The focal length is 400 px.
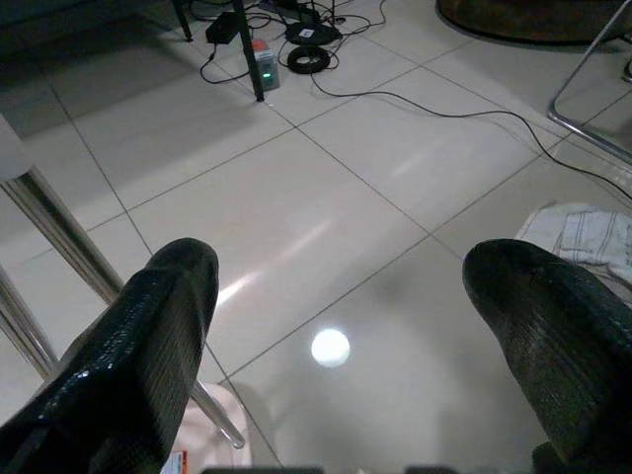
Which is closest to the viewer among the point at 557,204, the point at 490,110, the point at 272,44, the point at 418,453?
the point at 418,453

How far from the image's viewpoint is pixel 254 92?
1.271m

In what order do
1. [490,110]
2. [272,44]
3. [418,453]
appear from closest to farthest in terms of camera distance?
[418,453], [490,110], [272,44]

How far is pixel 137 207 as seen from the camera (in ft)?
3.354

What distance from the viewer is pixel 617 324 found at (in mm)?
62

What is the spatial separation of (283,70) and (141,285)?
56.79 inches

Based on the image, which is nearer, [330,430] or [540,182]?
[330,430]

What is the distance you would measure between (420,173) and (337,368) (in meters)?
0.555

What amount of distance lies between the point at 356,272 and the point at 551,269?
0.798 m

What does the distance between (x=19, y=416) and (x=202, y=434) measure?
691mm

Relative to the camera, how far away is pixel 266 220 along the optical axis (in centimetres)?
97.1

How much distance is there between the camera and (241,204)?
1.008 metres

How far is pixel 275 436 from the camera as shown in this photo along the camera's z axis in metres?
0.671

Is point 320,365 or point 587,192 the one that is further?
point 587,192

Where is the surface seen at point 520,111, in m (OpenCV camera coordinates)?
(0.603, -0.361, 1.172)

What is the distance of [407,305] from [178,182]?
26.64 inches

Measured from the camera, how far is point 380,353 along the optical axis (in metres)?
0.753

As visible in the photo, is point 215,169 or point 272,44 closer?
point 215,169

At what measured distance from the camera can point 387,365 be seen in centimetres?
73.7

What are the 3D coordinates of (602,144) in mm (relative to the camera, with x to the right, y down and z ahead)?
(762, -237, 1059)

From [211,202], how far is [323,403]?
1.854 feet

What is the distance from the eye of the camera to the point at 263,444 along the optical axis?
0.663m

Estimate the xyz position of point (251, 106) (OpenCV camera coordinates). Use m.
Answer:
(-0.206, -0.406, 1.272)
